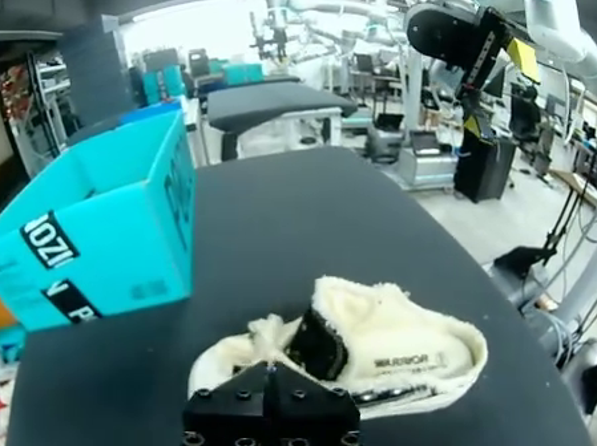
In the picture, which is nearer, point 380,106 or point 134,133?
point 134,133

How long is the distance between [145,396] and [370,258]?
0.313 m

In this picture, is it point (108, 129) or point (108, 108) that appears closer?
point (108, 129)

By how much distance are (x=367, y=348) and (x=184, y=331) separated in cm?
19.3

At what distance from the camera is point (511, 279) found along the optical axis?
2.811 ft

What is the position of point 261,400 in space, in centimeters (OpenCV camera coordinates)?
(-1.0, 5.3, 7.2)

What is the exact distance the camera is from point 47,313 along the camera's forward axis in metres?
0.244

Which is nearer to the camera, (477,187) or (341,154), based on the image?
(341,154)

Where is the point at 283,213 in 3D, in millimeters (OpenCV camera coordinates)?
(-23, -16, 457)

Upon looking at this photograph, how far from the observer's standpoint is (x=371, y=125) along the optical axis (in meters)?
2.394

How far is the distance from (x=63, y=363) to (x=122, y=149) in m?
0.475

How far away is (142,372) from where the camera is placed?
0.225 metres

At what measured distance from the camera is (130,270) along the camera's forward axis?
0.853 feet

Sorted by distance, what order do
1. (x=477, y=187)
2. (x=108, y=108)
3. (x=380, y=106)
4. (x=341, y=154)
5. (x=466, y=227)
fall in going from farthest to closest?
(x=380, y=106) → (x=477, y=187) → (x=466, y=227) → (x=108, y=108) → (x=341, y=154)

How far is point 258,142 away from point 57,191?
8.895 feet

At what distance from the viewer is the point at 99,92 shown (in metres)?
1.213

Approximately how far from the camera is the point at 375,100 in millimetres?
3335

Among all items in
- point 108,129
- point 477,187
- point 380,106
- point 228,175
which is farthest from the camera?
point 380,106

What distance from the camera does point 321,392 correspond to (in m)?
0.079

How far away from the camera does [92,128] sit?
1177 mm

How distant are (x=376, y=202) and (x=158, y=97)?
1712 mm

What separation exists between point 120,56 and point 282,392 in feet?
5.916

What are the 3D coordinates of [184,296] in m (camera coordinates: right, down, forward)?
(-0.134, 0.085, 0.304)
